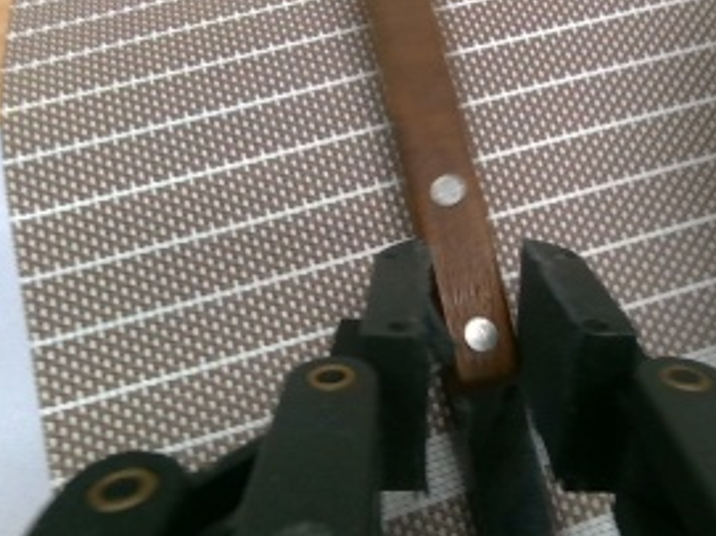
[request] Next, the distance between point (437, 510) and the knife at pixel (455, 217).
[A] 7.3 cm [B] 3.7 cm [C] 5.2 cm
[reply] [C] 5.2 cm
[request] Estimate the camera's range to the knife at pixel (455, 217).
[A] 9.7 cm [B] 6.8 cm
[reply] [A] 9.7 cm
[request] Could you work out the distance between point (492, 431) and point (109, 315)?
[A] 3.5 cm [B] 16.3 cm [C] 7.6 cm [D] 1.6 cm
[reply] [C] 7.6 cm
[request] Seen from the camera, which is farther off, point (461, 80) or point (437, 510)?
[A] point (461, 80) [B] point (437, 510)
[reply] [A] point (461, 80)
[request] closest to cam between point (545, 458) and point (109, 315)?
[A] point (109, 315) [B] point (545, 458)
[reply] [B] point (545, 458)
[request] Estimate the camera's range to point (75, 286).
[A] 11.7 cm [B] 7.1 cm
[reply] [A] 11.7 cm
[request] Is point (85, 101) in front of point (492, 431), as seen from the camera?
[A] No [B] Yes
[reply] [A] No
